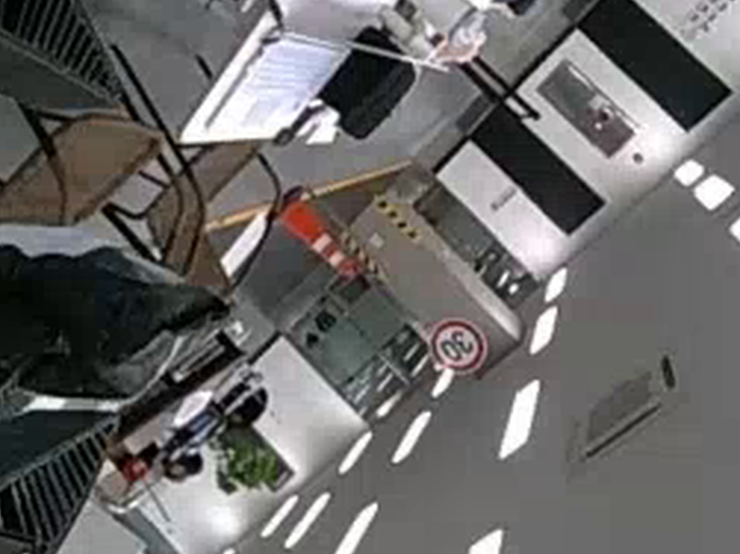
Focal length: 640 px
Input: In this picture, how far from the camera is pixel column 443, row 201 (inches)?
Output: Approximately 347.2 in.
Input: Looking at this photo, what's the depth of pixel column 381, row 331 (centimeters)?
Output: Roughly 920.8 cm.
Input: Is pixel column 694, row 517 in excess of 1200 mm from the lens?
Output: yes
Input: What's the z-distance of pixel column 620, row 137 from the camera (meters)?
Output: Looks like 8.011 m.
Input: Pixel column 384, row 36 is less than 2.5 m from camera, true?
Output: yes
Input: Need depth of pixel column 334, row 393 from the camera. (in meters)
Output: Depth: 9.175 m.
